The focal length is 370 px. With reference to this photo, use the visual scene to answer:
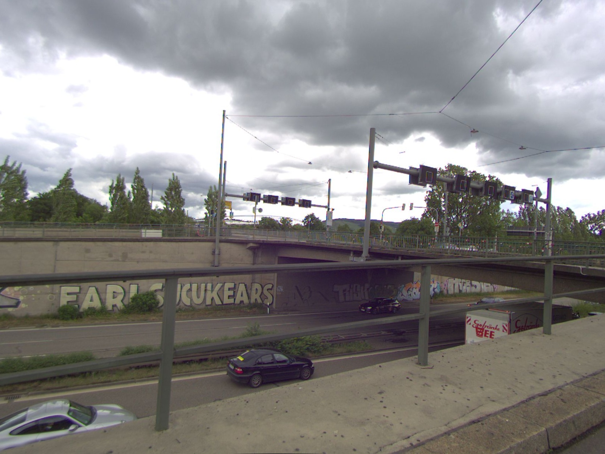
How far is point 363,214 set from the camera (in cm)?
2536

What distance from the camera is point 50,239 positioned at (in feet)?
90.6

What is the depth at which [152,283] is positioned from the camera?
3184 cm

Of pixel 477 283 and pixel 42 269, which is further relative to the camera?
pixel 477 283

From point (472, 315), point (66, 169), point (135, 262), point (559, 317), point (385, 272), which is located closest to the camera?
point (472, 315)

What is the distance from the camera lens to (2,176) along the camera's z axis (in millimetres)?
34750

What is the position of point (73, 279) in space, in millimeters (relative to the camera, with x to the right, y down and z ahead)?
(-18138, 3969, 28438)

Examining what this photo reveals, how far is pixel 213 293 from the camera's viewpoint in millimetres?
34864

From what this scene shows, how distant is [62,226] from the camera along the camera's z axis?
110 ft

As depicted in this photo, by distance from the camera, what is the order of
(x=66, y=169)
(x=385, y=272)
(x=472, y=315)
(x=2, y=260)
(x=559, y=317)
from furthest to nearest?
1. (x=385, y=272)
2. (x=66, y=169)
3. (x=2, y=260)
4. (x=559, y=317)
5. (x=472, y=315)

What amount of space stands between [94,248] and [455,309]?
26835 mm

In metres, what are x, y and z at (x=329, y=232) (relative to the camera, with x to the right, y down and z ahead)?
(2.33, 0.46, 33.36)

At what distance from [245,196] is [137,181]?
1576 cm

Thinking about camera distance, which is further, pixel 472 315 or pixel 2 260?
pixel 2 260

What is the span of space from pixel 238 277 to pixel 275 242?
16.9ft

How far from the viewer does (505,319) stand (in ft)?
67.9

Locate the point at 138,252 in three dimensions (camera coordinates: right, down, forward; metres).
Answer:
(-14.08, 2.10, 31.16)

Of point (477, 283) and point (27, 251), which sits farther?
point (477, 283)

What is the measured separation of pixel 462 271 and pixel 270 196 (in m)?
39.5

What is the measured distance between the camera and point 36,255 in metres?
27.1

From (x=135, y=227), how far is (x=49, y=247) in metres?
9.84

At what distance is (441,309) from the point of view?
42065mm

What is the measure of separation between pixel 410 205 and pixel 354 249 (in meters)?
32.3
